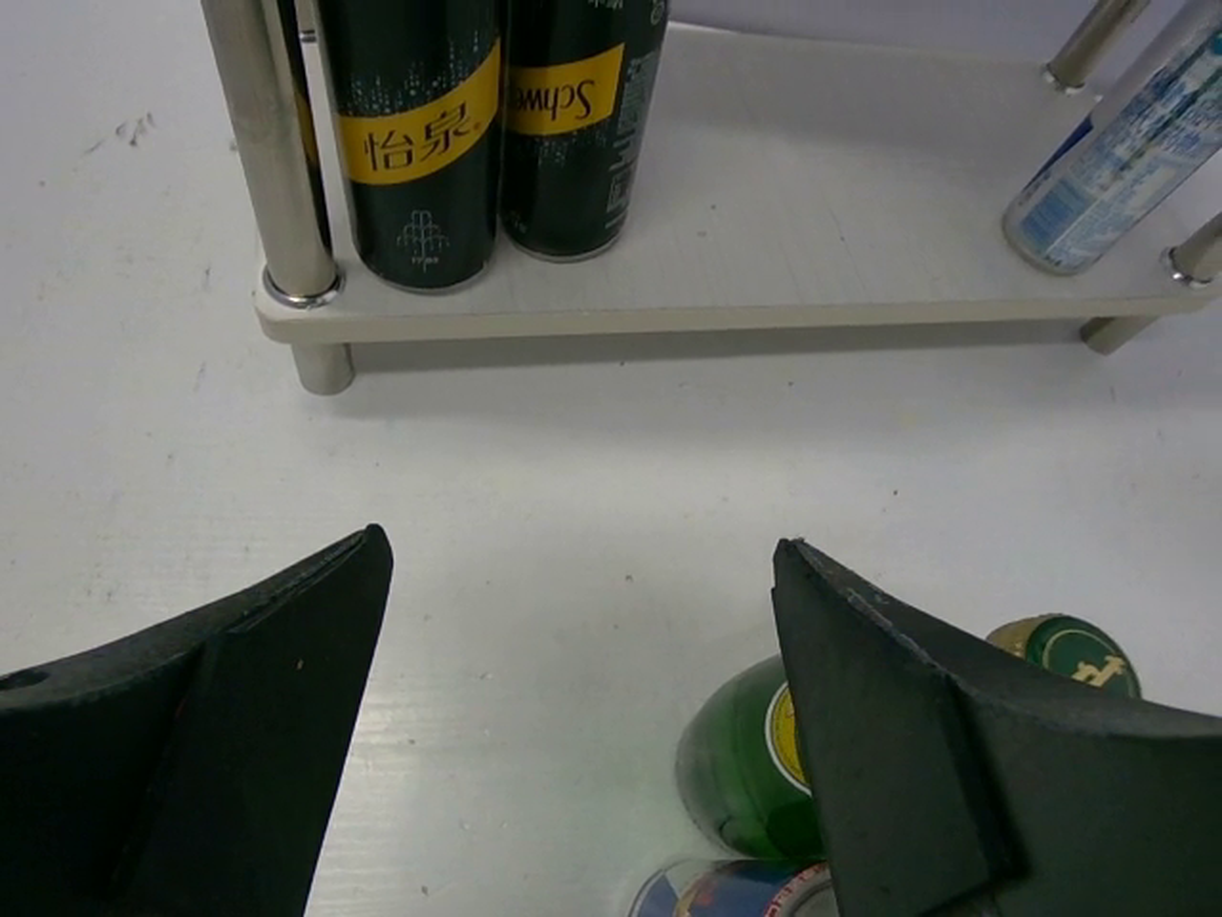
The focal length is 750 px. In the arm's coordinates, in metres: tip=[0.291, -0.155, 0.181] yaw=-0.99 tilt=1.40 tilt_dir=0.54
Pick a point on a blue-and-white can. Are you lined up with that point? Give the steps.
Blue-and-white can: pixel (1156, 128)
Going straight down, the gripper lands at: (496, 716)
Error right in the image ≈ 0.243 m
Error up in the image ≈ 0.223 m
Image right, in the arm's axes = (cos(yaw), sin(yaw)) = (cos(-0.99), sin(-0.99)) = (0.549, -0.836)
Image up, in the arm's axes = (-sin(yaw), cos(yaw)) = (0.836, 0.549)
Move = error right · image right + error up · image up = 0.243 · (0.549, -0.836) + 0.223 · (0.836, 0.549) = (0.320, -0.081) m
Goal = tip + move = (0.291, -0.155) + (0.320, -0.081) = (0.611, -0.236) m
Distance to move = √(0.320² + (-0.081)²) = 0.330 m
Lined up (within 0.02 m)? 0.330 ≥ 0.02, so no
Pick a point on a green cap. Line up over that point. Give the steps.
Green cap: pixel (1062, 644)
Going straight down, the gripper lands at: (496, 716)
Error right in the image ≈ 0.092 m
Error up in the image ≈ -0.016 m, after correcting for the viewing angle (in raw pixels, the point is above the landing spot)
Image right, in the arm's axes = (cos(yaw), sin(yaw)) = (cos(-0.99), sin(-0.99)) = (0.549, -0.836)
Image up, in the arm's axes = (-sin(yaw), cos(yaw)) = (0.836, 0.549)
Move = error right · image right + error up · image up = 0.092 · (0.549, -0.836) + (-0.016) · (0.836, 0.549) = (0.037, -0.086) m
Goal = tip + move = (0.291, -0.155) + (0.037, -0.086) = (0.328, -0.241) m
Distance to move = √(0.037² + (-0.086)²) = 0.094 m
Already lined up (within 0.02 m)? 0.094 ≥ 0.02, so no
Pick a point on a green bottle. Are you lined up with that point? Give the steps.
Green bottle: pixel (745, 788)
Going straight down, the gripper lands at: (496, 716)
Error right in the image ≈ 0.069 m
Error up in the image ≈ -0.032 m
Image right, in the arm's axes = (cos(yaw), sin(yaw)) = (cos(-0.99), sin(-0.99)) = (0.549, -0.836)
Image up, in the arm's axes = (-sin(yaw), cos(yaw)) = (0.836, 0.549)
Move = error right · image right + error up · image up = 0.069 · (0.549, -0.836) + (-0.032) · (0.836, 0.549) = (0.011, -0.075) m
Goal = tip + move = (0.291, -0.155) + (0.011, -0.075) = (0.302, -0.230) m
Distance to move = √(0.011² + (-0.075)²) = 0.076 m
Lined up (within 0.02 m)? 0.076 ≥ 0.02, so no
